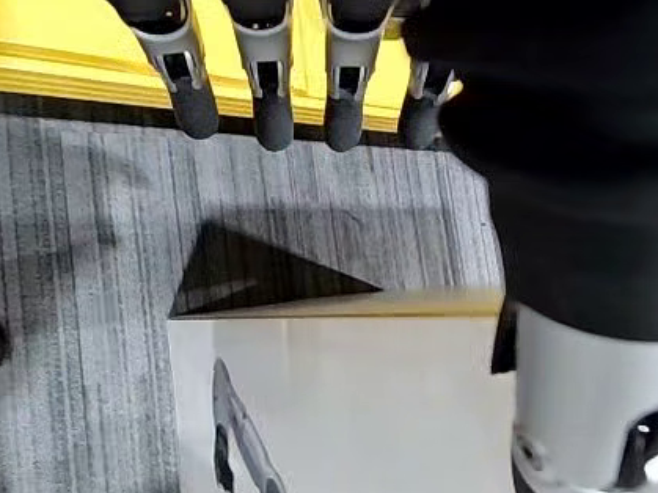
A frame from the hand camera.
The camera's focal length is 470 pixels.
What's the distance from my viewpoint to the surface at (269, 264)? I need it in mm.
686mm
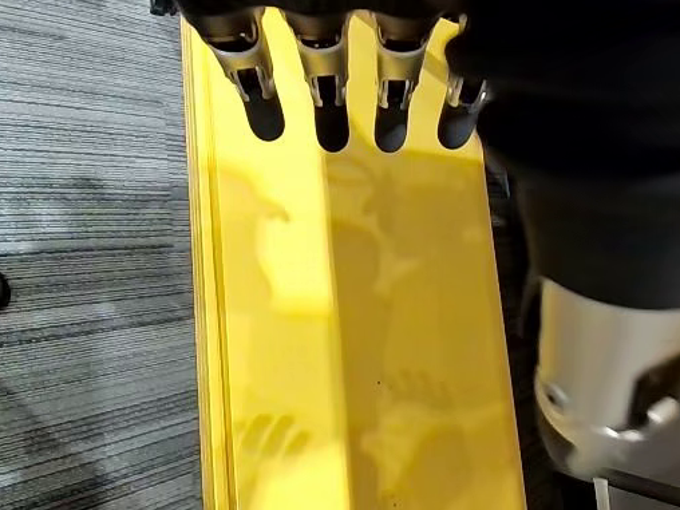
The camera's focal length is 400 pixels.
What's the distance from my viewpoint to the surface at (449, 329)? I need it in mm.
574mm
